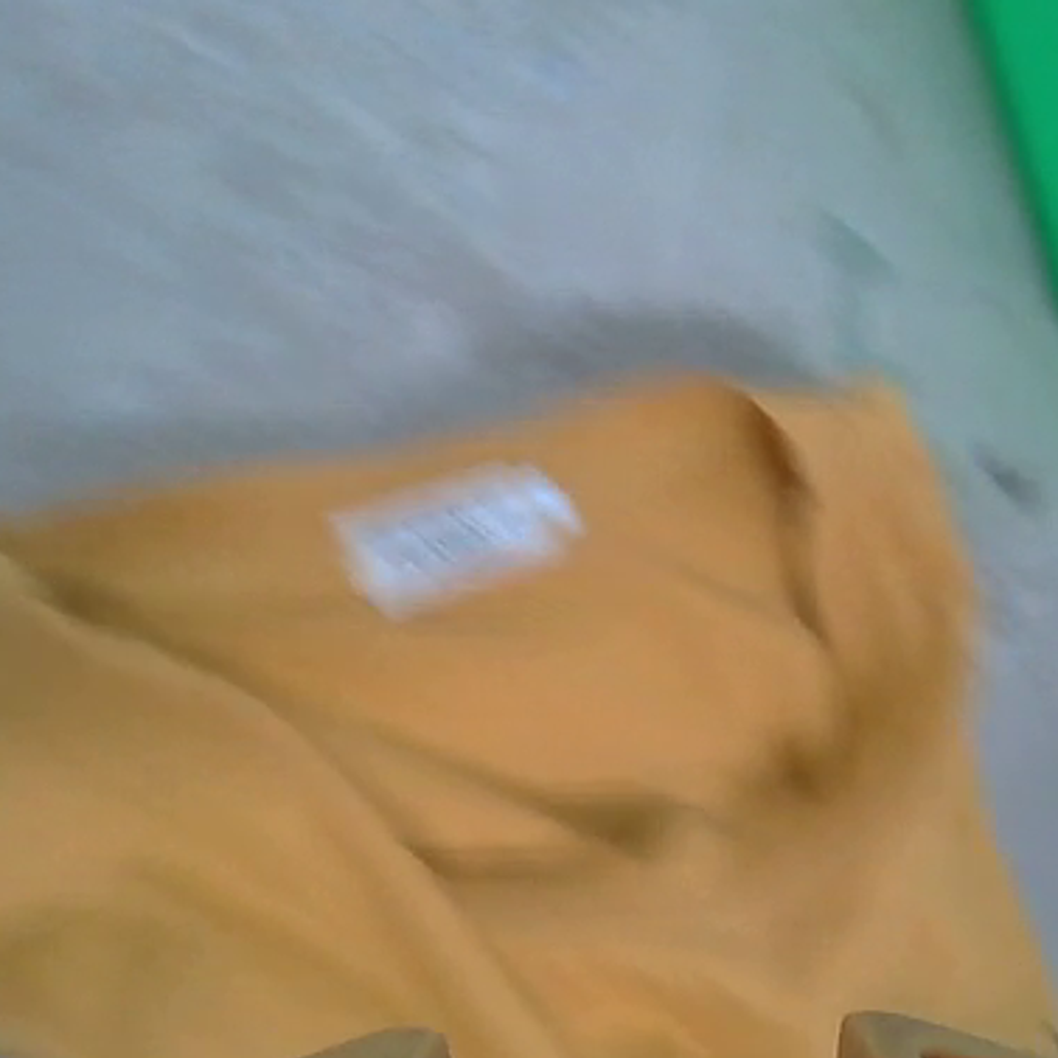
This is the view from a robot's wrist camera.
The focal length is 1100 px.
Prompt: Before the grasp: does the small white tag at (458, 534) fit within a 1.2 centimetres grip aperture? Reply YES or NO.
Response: NO

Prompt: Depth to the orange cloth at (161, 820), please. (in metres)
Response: 0.184 metres

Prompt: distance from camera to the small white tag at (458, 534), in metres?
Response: 0.223 metres

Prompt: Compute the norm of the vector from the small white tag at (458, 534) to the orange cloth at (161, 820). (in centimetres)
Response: 7.9 centimetres

